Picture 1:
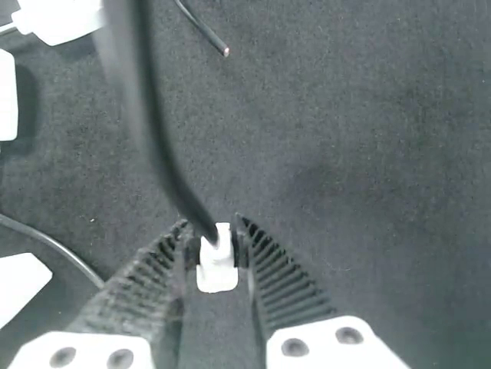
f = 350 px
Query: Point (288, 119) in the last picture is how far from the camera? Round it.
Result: Close to 8 inches.
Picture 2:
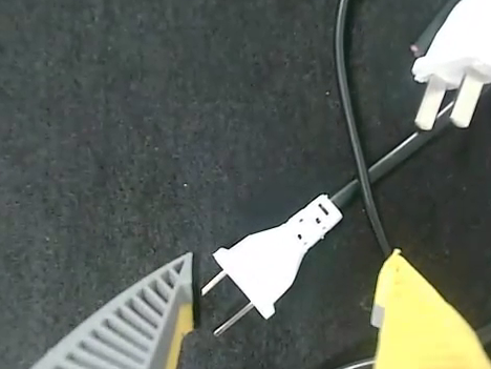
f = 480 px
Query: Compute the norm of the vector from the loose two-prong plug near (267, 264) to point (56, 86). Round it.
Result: Roughly 3 inches in a straight line.
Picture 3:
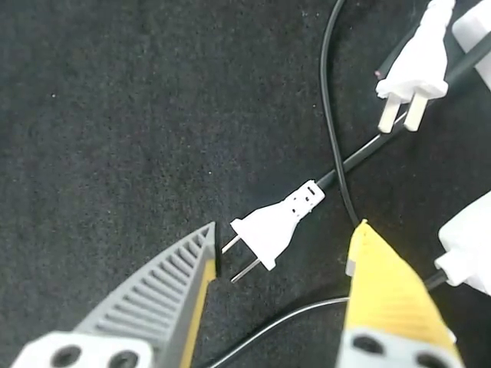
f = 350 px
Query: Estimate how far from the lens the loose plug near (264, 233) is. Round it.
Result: Maybe 5 inches.
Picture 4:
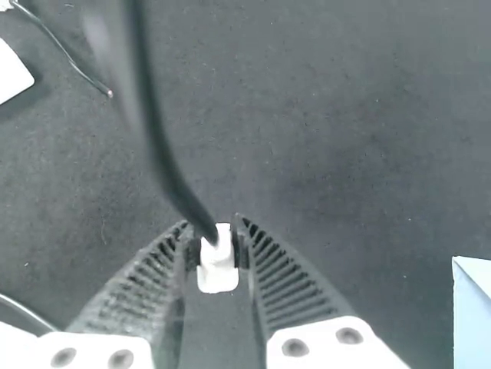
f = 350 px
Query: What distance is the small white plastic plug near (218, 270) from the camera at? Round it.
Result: It's 5 inches away.
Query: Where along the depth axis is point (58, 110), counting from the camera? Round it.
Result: It's 9 inches away.
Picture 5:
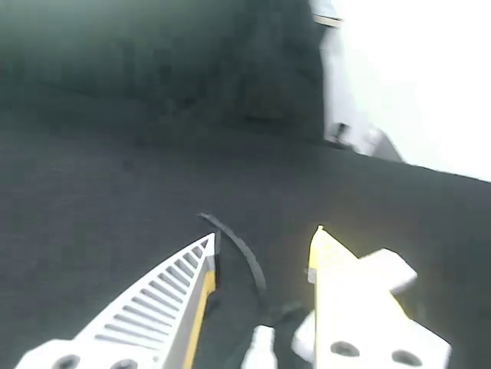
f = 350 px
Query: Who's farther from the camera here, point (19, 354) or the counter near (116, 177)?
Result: That's the counter near (116, 177).
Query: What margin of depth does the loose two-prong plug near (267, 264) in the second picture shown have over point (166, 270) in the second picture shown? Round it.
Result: 1 inch behind.
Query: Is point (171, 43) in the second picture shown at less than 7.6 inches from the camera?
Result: Yes
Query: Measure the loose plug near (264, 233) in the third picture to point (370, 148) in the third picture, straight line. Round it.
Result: approx 2 inches
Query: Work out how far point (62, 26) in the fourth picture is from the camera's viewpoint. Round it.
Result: Close to 10 inches.
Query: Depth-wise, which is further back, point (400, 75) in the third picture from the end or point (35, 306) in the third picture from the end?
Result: Point (35, 306) in the third picture from the end, I'd say.
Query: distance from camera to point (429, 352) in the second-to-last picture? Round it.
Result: Roughly 9 inches.
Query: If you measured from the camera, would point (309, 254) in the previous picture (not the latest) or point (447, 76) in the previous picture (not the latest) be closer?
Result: The closer one is point (309, 254) in the previous picture (not the latest).
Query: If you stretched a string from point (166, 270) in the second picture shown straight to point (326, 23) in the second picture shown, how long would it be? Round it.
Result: That's roughly 3 inches.
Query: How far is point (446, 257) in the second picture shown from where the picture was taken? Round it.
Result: The camera is 6 inches from point (446, 257) in the second picture shown.
